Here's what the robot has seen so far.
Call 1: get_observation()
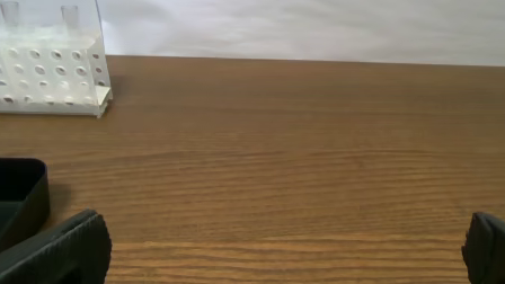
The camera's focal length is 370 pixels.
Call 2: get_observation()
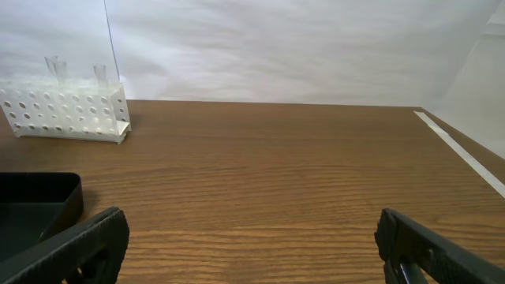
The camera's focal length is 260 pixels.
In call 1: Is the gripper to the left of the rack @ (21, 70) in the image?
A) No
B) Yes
A
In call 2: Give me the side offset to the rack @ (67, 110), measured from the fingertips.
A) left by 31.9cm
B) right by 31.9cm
A
